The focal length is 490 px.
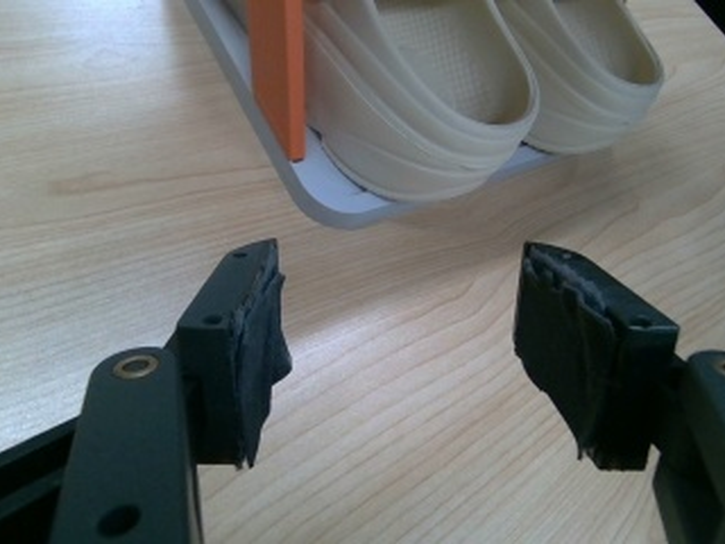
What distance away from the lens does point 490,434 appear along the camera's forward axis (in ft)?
0.653

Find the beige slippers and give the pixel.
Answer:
[438, 78]

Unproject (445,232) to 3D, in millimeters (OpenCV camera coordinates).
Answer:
(40, -19, 238)

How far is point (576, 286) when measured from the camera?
8.5cm

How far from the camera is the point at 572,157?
12.17 inches

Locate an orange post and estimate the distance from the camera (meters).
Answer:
(279, 69), 0.188 meters

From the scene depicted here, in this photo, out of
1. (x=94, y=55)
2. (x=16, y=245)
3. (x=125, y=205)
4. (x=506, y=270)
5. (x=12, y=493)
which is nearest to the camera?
(x=12, y=493)

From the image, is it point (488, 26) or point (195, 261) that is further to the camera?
point (488, 26)

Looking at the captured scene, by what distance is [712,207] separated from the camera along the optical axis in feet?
1.156

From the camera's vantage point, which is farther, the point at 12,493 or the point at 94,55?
the point at 94,55

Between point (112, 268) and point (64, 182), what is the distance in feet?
0.125

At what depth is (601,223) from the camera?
291 millimetres

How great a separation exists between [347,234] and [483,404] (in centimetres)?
9.1

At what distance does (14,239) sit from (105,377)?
12.6 centimetres

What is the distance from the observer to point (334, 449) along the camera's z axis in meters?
0.171

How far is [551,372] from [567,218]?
0.693ft

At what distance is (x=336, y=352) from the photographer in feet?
0.617

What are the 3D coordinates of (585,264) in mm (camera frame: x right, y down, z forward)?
(41, -1, 91)

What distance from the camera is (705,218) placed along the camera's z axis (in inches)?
13.44
